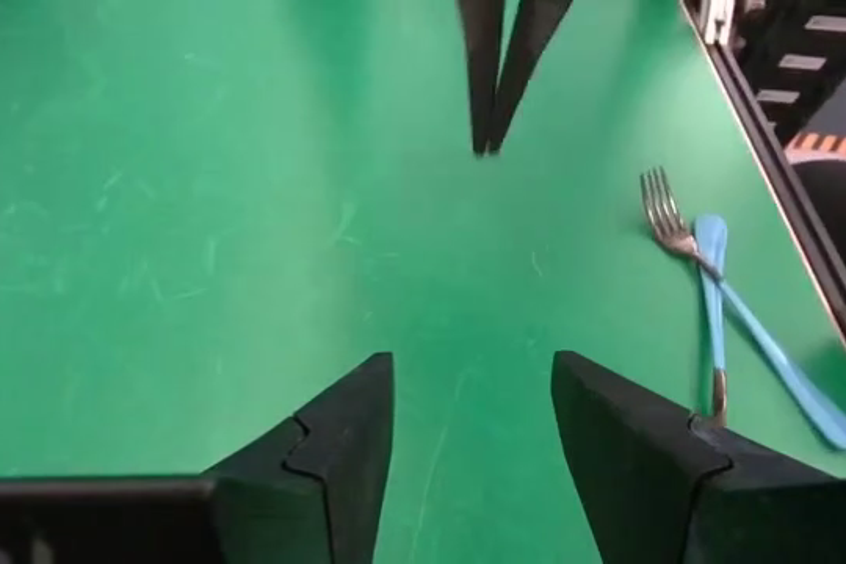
Q1. gripper has to go left to reach the blue-handled fork at (838,430)? (Y/N)
A1. N

Q2. What is the up/down distance the TCP must travel in the tool frame to align with the blue-handled fork at (838,430)? In cm, please.
A2. down 8.7 cm

Q3. Is the gripper going to be short of the blue-handled fork at (838,430) even after moving 5.7 cm in the direction it points? (Y/N)
A3. Y

